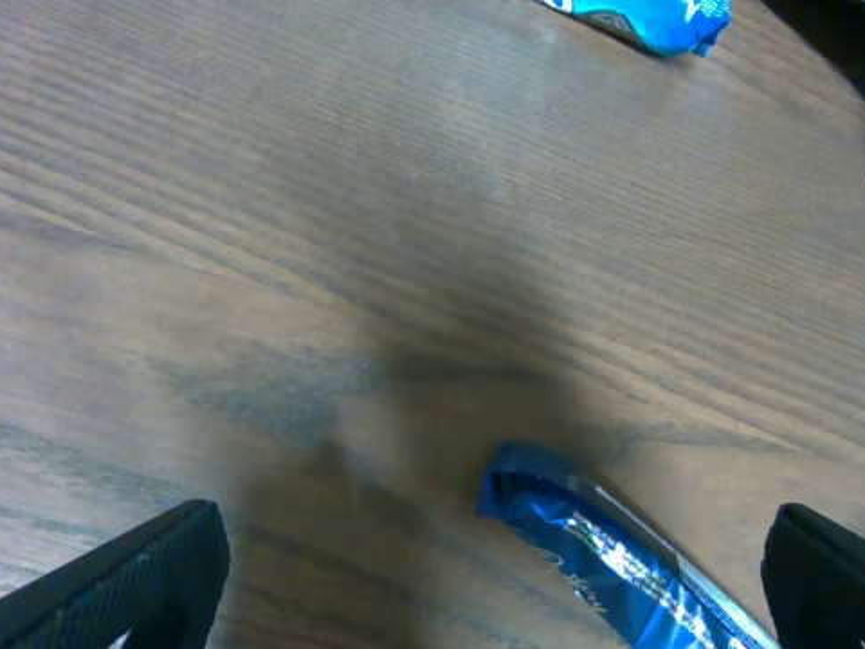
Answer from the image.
Q1. Rotating the picture 90 degrees counterclockwise, which would sit farther right, the blue-edged packet at pixel (633, 577) or the blue packet at pixel (669, 26)?
A1. the blue-edged packet

Q2. If a cord tied at the lens exactly reached the blue packet at pixel (669, 26), would it be too short for the blue-edged packet at pixel (633, 577)?
A2. no

